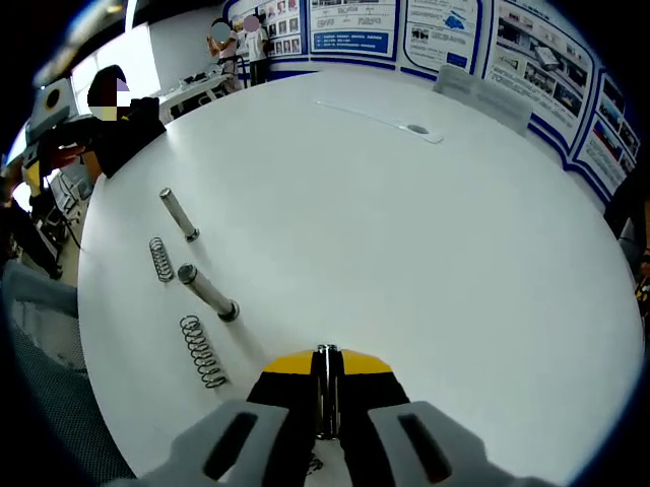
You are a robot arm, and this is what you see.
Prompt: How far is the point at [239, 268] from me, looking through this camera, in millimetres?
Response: roughly 160 mm

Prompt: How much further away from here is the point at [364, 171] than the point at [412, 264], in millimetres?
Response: roughly 71 mm

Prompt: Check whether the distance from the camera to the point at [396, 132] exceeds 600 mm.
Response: no

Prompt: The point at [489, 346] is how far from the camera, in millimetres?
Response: roughly 117 mm

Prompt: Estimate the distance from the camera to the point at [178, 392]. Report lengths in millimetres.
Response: roughly 99 mm

